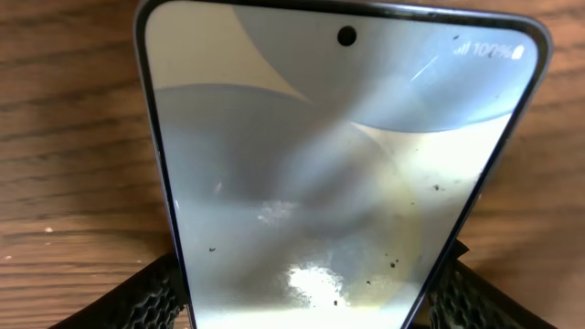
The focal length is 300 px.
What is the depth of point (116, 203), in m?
0.081
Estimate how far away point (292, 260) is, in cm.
8.8
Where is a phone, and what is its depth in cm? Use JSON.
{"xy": [335, 108], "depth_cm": 6.4}
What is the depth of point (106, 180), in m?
0.077
